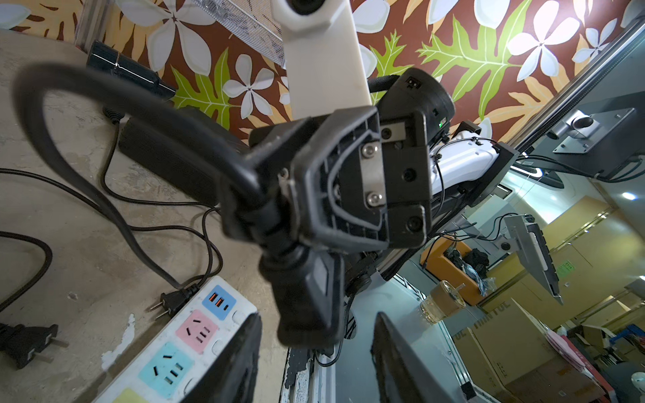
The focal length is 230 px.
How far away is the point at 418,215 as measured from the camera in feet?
0.38

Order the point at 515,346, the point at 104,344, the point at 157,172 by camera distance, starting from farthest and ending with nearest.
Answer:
1. the point at 515,346
2. the point at 157,172
3. the point at 104,344

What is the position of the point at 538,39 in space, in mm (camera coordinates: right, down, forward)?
(508, -345, 524)

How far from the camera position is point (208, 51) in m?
0.59

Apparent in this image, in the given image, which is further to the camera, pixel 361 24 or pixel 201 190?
pixel 361 24

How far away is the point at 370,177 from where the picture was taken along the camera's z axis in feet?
0.35

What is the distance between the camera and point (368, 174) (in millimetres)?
107

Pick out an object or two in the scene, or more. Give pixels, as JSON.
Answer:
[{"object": "black plug", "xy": [306, 300]}]

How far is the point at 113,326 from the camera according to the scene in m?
0.23

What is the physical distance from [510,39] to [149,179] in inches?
32.31

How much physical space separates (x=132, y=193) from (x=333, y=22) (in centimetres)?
39.2

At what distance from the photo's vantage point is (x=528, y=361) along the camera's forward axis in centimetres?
149.0

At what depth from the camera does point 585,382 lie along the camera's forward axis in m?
1.45

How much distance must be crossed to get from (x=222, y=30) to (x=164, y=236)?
1.663 feet

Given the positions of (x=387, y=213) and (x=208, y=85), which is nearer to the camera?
(x=387, y=213)

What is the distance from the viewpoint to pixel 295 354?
13.48 inches

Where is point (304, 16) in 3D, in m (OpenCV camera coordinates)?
(-0.008, -0.086, 0.115)

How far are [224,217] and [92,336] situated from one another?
0.890 ft
